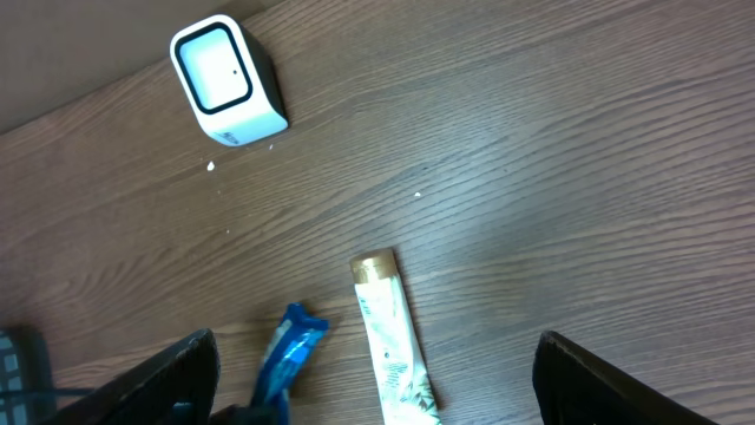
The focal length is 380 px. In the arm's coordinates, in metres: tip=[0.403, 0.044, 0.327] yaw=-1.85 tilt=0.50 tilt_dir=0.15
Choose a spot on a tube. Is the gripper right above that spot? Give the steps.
Tube: at (407, 400)
Going straight down, the gripper lands at: (444, 250)
Gap right in the picture ≈ -0.035 m
Gap up in the picture ≈ -0.150 m
Picture right, in the arm's axes = (cos(yaw), sin(yaw)) = (cos(-1.85), sin(-1.85)) = (-0.276, -0.961)
Picture up, in the arm's axes = (-sin(yaw), cos(yaw)) = (0.961, -0.276)
Move = gap right * picture right + gap up * picture up = -0.035 * (-0.276, -0.961) + (-0.150) * (0.961, -0.276) = (-0.134, 0.075) m
New position = tip + move = (0.403, 0.044) + (-0.134, 0.075) = (0.269, 0.119) m
Length of the move = sqrt((-0.134)^2 + 0.075^2) = 0.154 m
Lined up (within 0.02 m)? 0.154 >= 0.02, so no
